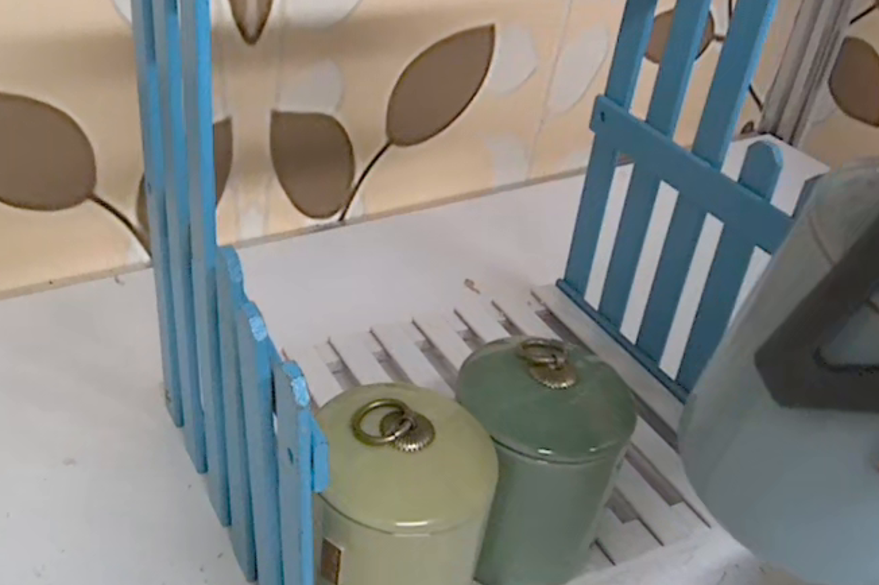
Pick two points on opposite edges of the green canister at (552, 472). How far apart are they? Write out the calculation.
Actual size ≈ 10.6 cm
Endpoints: (538, 338), (565, 582)
Size in the image = √((565 − 538)² + (582 − 338)²) = 245 px
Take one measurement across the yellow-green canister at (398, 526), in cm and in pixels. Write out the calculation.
Actual size ≈ 6.7 cm
Endpoints: (314, 526), (487, 526)
Size in the image = 487 − 314 = 173 px
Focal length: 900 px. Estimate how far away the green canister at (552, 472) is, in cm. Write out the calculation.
Depth = focal length × actual size / size in the image = 900 × 10.6 / 245 = 38.9 cm
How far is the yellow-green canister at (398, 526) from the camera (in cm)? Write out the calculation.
Depth = focal length × actual size / size in the image = 900 × 6.7 / 173 = 34.9 cm
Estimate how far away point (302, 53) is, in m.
0.659
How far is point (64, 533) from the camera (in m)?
0.454
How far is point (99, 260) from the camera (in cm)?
66.0
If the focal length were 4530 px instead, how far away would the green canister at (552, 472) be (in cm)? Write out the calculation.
Depth = focal length × actual size / size in the image = 4530 × 10.6 / 245 = 196.0 cm
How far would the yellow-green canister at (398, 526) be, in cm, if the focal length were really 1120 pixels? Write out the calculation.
Depth = focal length × actual size / size in the image = 1120 × 6.7 / 173 = 43.4 cm
